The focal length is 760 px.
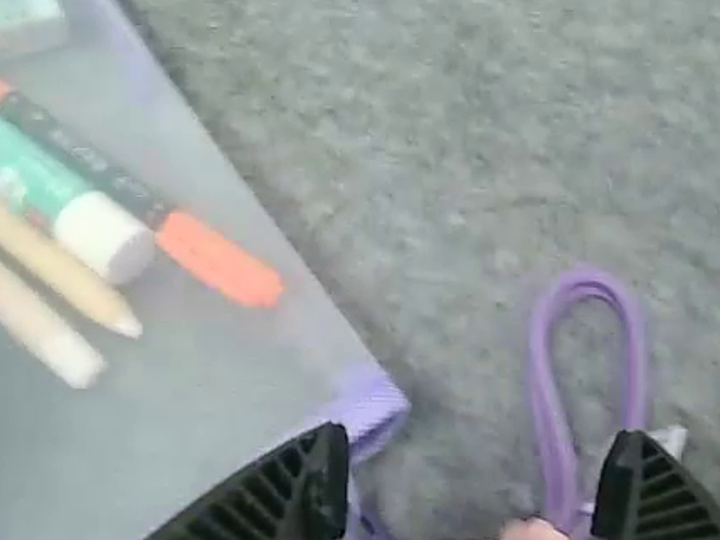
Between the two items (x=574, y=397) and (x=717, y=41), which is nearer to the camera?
(x=574, y=397)

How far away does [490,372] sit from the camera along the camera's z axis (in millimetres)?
234

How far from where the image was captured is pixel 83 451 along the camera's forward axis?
8.37 inches

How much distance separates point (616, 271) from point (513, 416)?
0.067 metres

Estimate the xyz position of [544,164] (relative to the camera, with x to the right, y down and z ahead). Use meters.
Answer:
(0.068, -0.039, 0.277)

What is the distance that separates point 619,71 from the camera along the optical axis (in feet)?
0.995

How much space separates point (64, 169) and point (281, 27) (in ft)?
0.341

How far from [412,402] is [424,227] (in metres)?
0.064

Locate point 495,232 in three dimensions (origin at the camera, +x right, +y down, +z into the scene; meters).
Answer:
(0.047, -0.013, 0.261)

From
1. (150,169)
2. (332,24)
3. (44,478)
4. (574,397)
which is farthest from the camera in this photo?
(332,24)

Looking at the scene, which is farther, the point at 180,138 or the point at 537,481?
the point at 180,138

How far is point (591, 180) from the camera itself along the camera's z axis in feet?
0.903

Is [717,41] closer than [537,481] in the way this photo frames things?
No

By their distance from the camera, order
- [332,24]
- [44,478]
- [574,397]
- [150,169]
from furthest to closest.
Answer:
[332,24]
[150,169]
[574,397]
[44,478]

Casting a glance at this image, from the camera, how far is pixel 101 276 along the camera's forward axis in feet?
0.758

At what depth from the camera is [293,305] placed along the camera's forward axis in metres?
0.234

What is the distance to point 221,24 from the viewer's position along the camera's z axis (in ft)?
0.977

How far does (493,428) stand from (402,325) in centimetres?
4.3

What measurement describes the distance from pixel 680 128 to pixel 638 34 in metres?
0.050

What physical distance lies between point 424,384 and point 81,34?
18.0 centimetres

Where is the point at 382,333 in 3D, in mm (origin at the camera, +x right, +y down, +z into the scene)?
(7, 20, 238)

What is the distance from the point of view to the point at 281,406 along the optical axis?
222mm

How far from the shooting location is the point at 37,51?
0.281 metres
